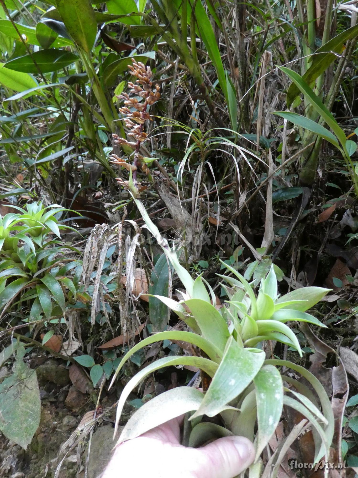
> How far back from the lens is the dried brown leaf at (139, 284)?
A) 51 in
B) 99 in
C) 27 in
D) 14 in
C) 27 in
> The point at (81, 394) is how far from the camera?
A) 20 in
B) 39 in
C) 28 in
C) 28 in
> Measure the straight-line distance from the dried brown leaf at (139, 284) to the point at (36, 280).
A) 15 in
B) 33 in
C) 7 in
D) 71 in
C) 7 in
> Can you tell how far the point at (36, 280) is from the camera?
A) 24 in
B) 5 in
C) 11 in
A) 24 in
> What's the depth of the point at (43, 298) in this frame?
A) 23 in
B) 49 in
A) 23 in
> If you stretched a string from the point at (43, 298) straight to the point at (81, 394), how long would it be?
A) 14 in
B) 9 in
B) 9 in
